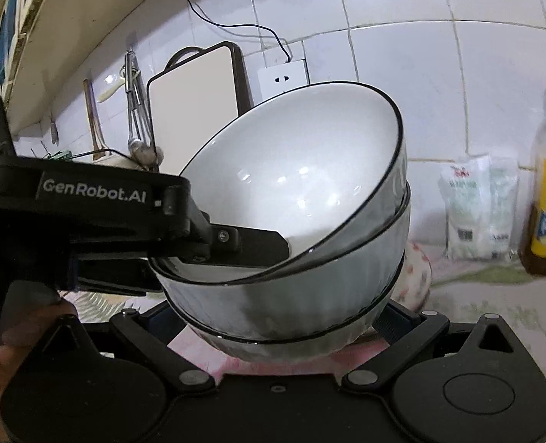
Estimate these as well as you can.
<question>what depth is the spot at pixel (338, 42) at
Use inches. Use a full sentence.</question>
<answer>From the viewpoint of this photo, the spot at pixel (338, 42) is 13.9 inches away.</answer>
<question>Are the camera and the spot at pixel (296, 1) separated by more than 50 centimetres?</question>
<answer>No.</answer>
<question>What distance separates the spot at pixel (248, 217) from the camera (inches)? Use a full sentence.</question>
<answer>The distance from the camera to the spot at pixel (248, 217) is 6.4 inches.</answer>
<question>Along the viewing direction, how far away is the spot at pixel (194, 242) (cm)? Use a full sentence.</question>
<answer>The depth of the spot at pixel (194, 242) is 10.3 centimetres.</answer>
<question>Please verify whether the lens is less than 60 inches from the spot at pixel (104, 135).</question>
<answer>Yes.</answer>
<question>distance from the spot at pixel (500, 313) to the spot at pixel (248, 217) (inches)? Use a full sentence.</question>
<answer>Measured in 3D, the distance from the spot at pixel (500, 313) to the spot at pixel (248, 217) is 11.8 inches.</answer>
